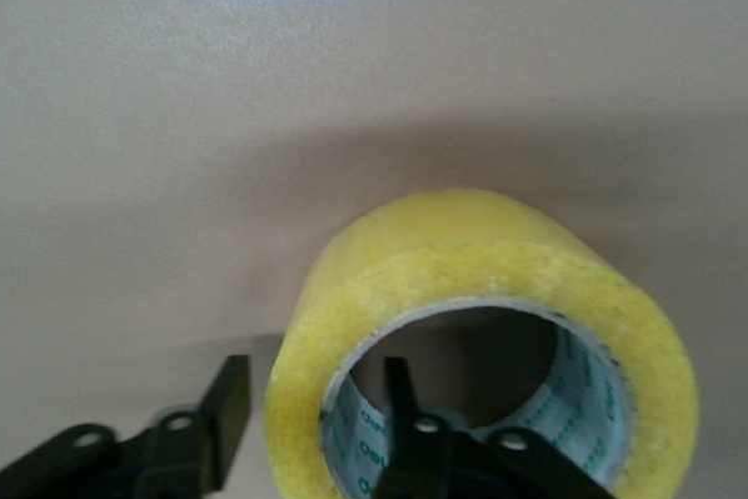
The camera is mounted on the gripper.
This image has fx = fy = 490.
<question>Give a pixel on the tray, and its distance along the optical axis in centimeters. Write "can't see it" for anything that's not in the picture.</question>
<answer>can't see it</answer>
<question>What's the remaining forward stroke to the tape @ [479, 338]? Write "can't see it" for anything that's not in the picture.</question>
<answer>0.6 centimeters.</answer>
